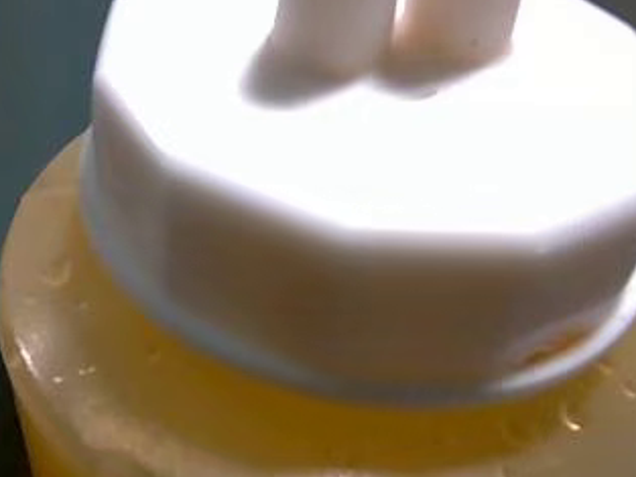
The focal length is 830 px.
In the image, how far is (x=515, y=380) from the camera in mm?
58

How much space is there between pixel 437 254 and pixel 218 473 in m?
0.020

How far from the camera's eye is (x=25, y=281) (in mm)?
62

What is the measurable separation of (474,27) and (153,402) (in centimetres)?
3.5

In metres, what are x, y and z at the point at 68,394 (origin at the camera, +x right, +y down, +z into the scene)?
(-0.018, 0.011, 0.056)

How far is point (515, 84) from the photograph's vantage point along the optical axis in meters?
0.061

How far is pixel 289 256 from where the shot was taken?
53 millimetres

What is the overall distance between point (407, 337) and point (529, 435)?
0.040 feet

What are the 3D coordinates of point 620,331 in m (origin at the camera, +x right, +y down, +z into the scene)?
(0.022, 0.007, 0.062)

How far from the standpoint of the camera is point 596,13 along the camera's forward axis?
0.222 feet

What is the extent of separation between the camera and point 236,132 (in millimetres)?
55

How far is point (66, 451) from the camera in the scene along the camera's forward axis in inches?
2.17

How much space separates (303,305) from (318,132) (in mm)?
12

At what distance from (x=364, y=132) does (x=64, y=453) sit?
31 millimetres

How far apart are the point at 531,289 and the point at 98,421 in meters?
0.031

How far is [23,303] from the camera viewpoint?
0.199ft

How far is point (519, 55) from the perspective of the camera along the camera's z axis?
0.063 meters

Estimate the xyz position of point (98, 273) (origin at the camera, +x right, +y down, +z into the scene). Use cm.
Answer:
(-1.6, 0.3, 6.0)
